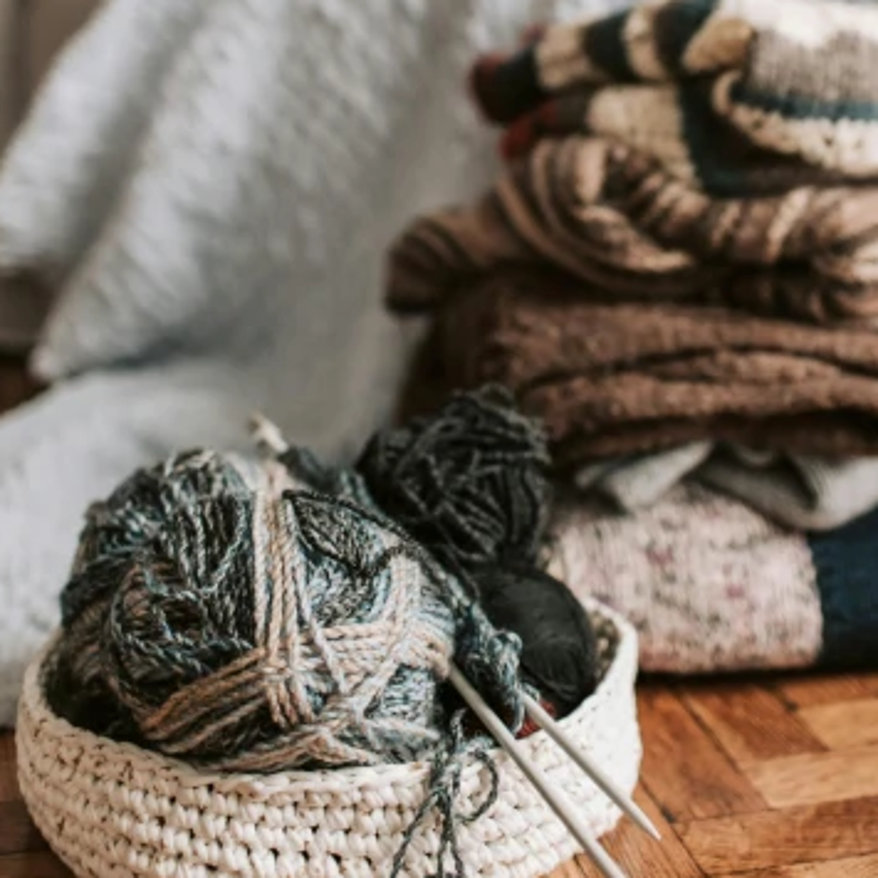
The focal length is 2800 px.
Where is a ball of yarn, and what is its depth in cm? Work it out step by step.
Location: (251, 624)
Endpoints: (68, 584), (448, 659)
Size in pixels = sqrt((448 - 68)^2 + (659 - 584)^2) = 387 px
True size: about 17.6 cm
Distance from the camera = focal length * true size / size in pixels = 2800 * 17.6 / 387 = 127.3 cm
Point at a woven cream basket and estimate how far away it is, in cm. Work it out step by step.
Location: (305, 814)
Endpoints: (43, 829), (631, 785)
Size in pixels = sqrt((631 - 43)^2 + (829 - 785)^2) = 590 px
True size: about 26.6 cm
Distance from the camera = focal length * true size / size in pixels = 2800 * 26.6 / 590 = 126.2 cm
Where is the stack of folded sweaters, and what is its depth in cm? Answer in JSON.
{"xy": [755, 320], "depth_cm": 153.3}
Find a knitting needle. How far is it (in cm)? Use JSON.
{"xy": [565, 812], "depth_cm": 121.8}
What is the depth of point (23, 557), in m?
1.567
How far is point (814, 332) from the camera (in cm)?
152.3
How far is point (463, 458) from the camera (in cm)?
141.5
